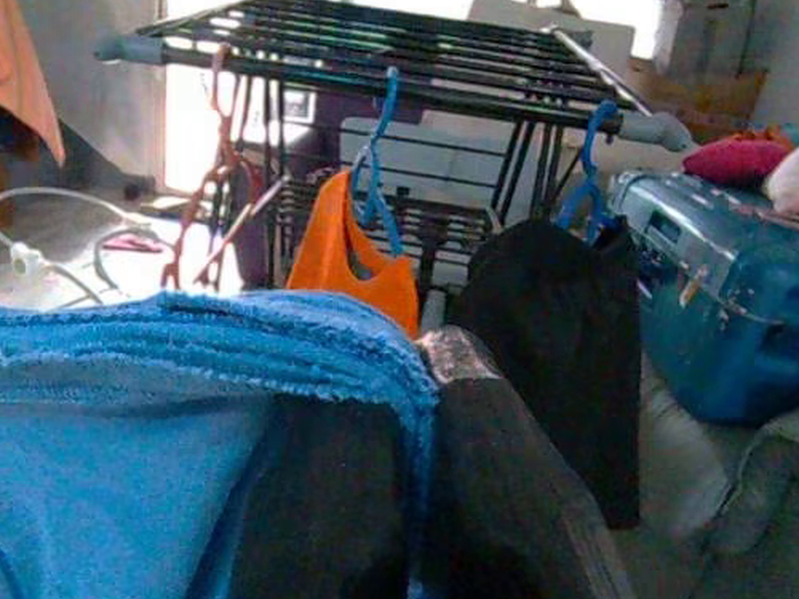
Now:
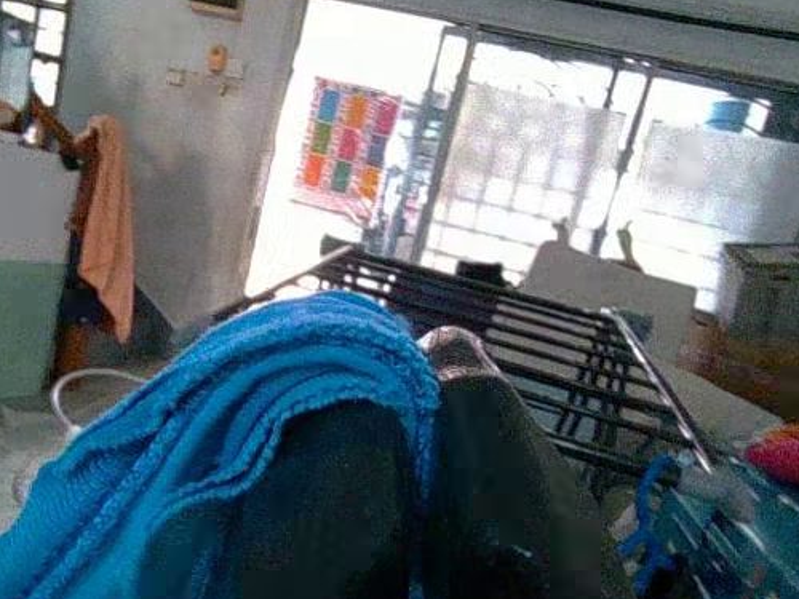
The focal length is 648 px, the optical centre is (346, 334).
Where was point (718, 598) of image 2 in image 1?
[655, 289]
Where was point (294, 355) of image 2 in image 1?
moved
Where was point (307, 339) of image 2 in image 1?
moved
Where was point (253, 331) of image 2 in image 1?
moved
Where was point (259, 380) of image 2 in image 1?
moved
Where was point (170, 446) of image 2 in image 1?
moved
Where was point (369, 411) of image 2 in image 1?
on the gripper
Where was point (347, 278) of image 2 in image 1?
[269, 24]
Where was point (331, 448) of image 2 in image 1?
on the gripper
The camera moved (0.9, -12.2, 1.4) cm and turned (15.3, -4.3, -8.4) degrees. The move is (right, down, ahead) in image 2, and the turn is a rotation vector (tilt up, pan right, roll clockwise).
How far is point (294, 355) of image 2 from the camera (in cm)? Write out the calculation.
Same point in image 1: it moved, so can't triangulate
Depth by eye ≈ 7.3 cm
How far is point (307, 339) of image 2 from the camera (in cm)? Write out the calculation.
Same point in image 1: it moved, so can't triangulate
Depth by eye ≈ 7.3 cm
